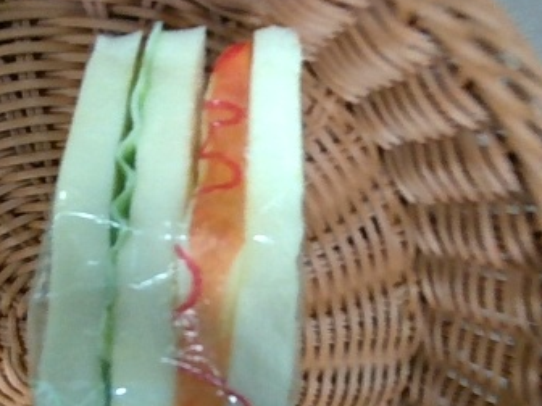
What's the distance between the sandwich seen at (171, 313) and pixel (460, 150)? Give it in cm. Digits only. Answer: 9.2
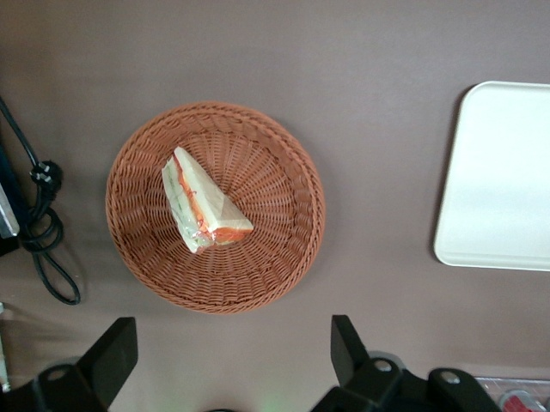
What's the distance between the basket seen at (284, 257) and pixel (149, 248)? Give it in cm. Digits only. Answer: 19.9
